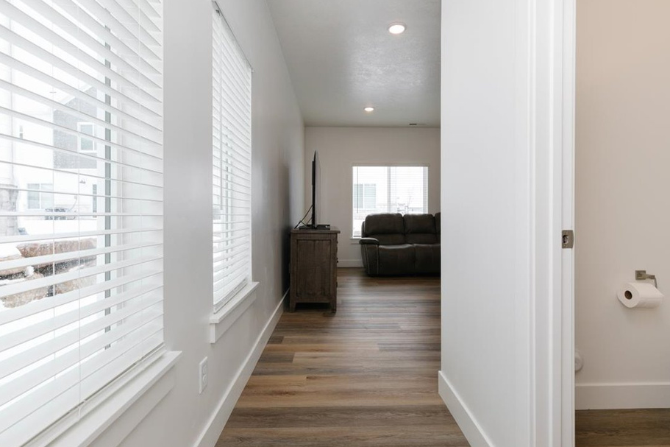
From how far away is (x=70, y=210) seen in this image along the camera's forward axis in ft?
2.60

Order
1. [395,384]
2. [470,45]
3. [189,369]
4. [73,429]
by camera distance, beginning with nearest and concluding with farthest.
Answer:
1. [73,429]
2. [189,369]
3. [470,45]
4. [395,384]

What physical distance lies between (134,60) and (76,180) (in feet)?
1.29

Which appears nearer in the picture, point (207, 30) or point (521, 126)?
point (521, 126)

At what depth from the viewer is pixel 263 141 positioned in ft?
8.83

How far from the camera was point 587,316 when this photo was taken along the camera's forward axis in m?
1.73

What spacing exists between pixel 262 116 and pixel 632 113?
2195 mm

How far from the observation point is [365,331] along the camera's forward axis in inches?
120

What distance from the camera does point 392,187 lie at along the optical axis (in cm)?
693

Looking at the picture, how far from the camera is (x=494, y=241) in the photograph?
1353mm

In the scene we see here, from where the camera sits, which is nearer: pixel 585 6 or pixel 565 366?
pixel 565 366

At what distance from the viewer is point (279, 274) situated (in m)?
3.55

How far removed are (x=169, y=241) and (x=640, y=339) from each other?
218 centimetres

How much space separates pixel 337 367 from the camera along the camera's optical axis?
2.34 meters

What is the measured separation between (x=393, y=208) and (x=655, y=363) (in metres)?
5.29

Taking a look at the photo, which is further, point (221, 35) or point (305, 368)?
point (305, 368)

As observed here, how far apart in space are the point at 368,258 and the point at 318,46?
11.0 ft

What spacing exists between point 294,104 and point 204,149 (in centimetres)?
355

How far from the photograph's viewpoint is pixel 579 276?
1.72m

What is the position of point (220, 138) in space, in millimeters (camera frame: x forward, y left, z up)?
(1722, 545, 408)

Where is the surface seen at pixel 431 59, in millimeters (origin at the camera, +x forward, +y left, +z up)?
(3698, -1004, 1709)

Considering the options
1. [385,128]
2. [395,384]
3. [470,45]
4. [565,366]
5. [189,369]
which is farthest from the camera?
[385,128]

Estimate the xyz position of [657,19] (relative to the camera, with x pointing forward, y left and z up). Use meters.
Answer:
(1.69, -1.56, 0.99)
